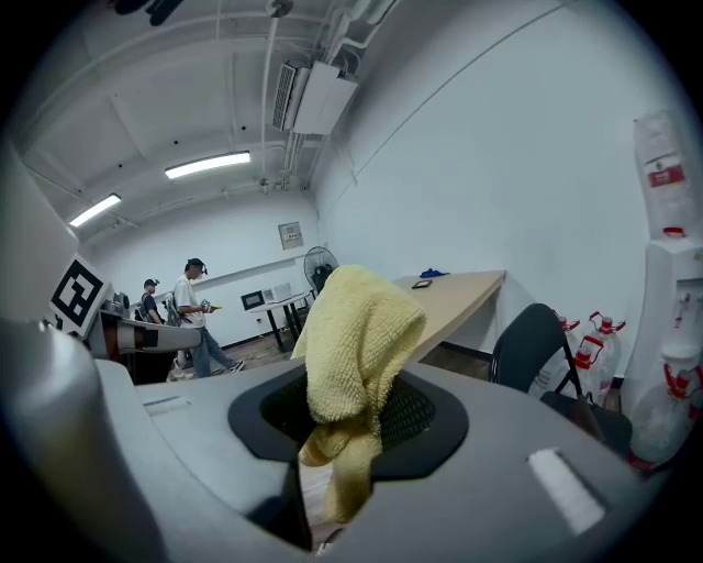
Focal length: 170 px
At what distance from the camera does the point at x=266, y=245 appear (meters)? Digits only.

3.176

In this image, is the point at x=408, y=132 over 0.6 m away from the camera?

Yes

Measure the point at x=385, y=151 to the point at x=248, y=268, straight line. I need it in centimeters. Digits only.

312.5

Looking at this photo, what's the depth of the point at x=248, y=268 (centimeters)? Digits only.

304.8

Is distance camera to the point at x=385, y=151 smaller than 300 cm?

Yes

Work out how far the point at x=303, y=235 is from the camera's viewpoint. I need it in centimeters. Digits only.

349.9

